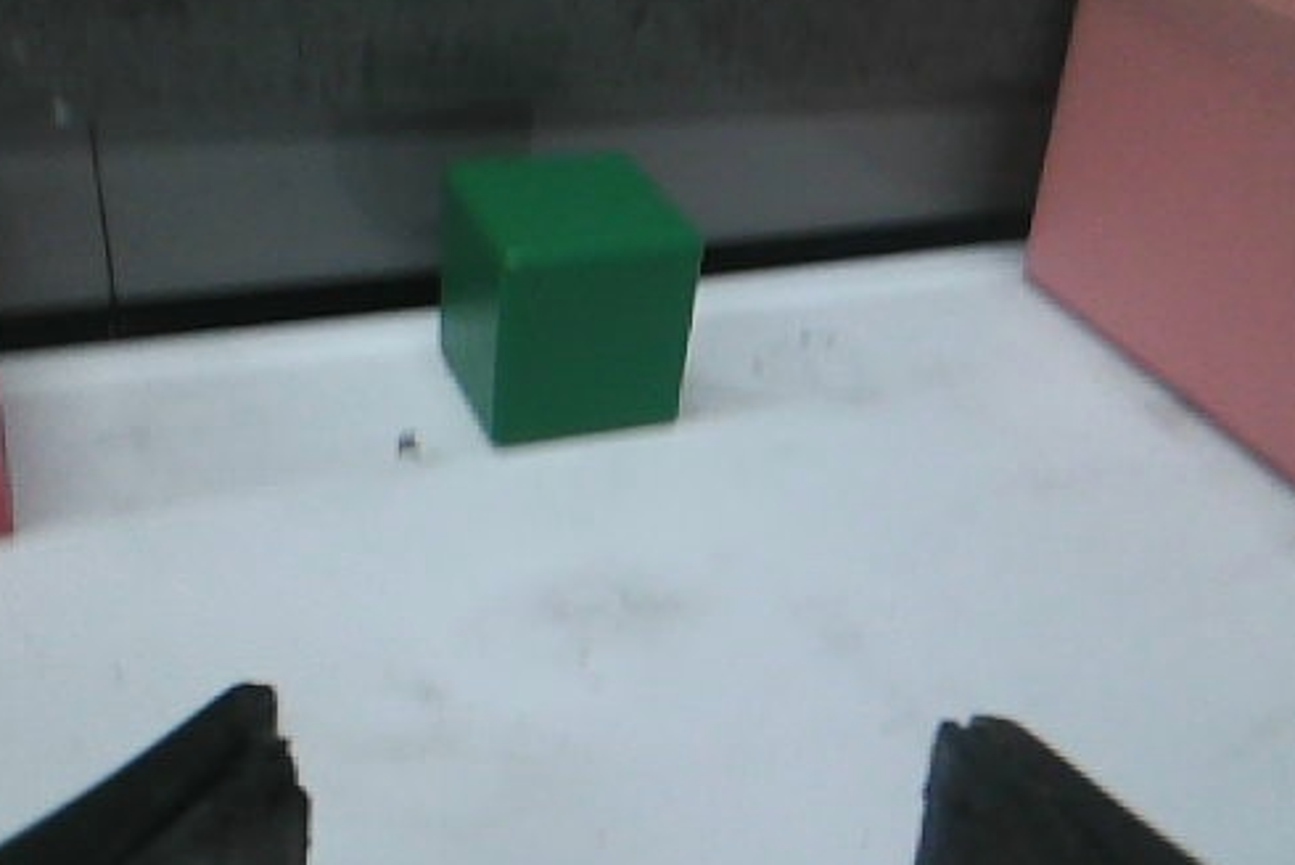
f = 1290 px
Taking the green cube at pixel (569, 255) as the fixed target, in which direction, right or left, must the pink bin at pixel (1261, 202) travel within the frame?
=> left
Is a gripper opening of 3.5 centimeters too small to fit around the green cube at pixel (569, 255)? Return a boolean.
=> True
